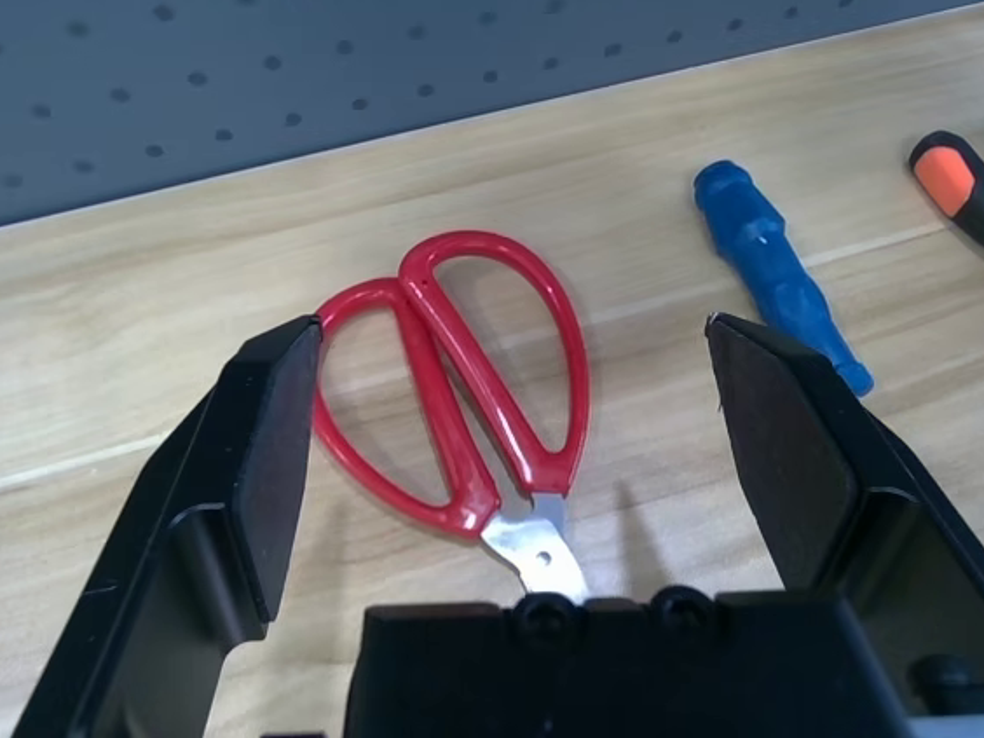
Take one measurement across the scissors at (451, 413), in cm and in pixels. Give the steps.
Real span ≈ 9.8 cm
Edges: (450, 535), (453, 233)
Apparent span = √((453 - 450)² + (535 - 233)²) = 302 px
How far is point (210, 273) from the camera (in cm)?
24.5
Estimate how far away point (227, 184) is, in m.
0.26
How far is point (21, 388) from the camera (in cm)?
22.5
